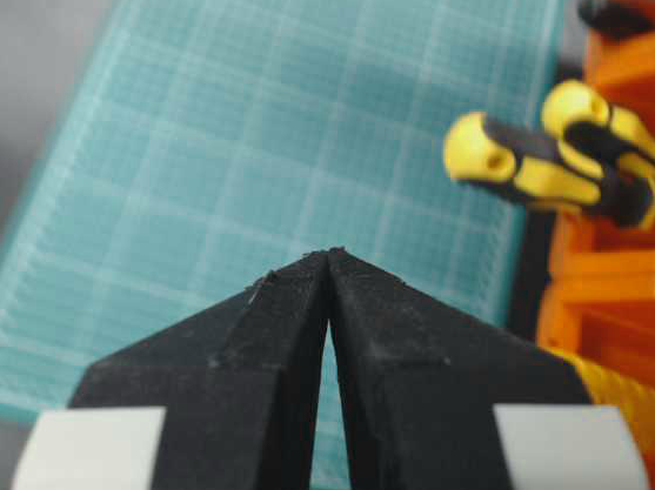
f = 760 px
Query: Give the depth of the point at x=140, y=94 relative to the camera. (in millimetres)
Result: 452 millimetres
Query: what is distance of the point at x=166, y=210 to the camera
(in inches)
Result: 17.2 inches
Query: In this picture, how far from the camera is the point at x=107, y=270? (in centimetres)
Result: 42.2 centimetres
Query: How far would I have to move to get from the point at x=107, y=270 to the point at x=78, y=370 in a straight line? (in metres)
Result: 0.056 metres
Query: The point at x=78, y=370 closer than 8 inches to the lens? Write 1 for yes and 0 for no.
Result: 0
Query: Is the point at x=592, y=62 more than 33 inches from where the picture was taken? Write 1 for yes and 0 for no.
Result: 0
